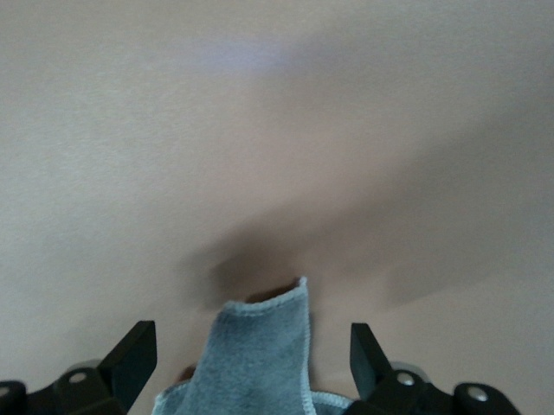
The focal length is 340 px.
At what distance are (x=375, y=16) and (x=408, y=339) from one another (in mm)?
162

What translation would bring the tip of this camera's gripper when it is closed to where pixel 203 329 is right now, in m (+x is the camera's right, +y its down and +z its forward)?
(-0.031, 0.008, 0.022)

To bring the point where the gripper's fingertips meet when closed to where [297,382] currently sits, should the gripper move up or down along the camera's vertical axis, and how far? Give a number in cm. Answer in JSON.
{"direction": "down", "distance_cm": 3.5}

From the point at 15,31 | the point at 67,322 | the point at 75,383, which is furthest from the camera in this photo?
the point at 67,322

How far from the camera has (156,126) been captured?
0.497ft

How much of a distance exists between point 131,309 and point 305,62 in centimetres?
15.5

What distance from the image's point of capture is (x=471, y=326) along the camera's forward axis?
0.592 feet

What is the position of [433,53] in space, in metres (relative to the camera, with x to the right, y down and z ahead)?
(0.064, -0.065, 0.139)

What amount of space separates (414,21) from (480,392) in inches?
5.33

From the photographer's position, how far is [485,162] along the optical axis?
0.153 meters

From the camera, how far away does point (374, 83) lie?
0.143 m

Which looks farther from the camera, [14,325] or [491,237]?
[14,325]

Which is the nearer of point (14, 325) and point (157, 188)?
point (157, 188)

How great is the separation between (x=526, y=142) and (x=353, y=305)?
11.2 cm

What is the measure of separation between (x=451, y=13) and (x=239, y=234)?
133 millimetres

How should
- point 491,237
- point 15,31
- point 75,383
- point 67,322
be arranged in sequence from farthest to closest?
point 67,322 > point 491,237 > point 15,31 > point 75,383

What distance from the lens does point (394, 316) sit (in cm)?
18.0

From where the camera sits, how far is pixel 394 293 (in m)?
0.175

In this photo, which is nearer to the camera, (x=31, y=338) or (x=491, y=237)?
(x=491, y=237)

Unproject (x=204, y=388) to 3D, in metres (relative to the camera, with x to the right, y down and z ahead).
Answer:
(-0.035, 0.085, 0.157)

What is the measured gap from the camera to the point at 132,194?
162 millimetres

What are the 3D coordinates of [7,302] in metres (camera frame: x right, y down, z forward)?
(-0.150, 0.052, 0.183)

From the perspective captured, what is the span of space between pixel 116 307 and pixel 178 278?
41 millimetres

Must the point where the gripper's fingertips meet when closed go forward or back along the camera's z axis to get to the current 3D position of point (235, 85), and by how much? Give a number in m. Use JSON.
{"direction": "back", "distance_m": 0.019}

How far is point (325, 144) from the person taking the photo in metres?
0.152

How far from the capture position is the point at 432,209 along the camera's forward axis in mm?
160

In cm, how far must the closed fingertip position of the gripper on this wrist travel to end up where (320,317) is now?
3.8
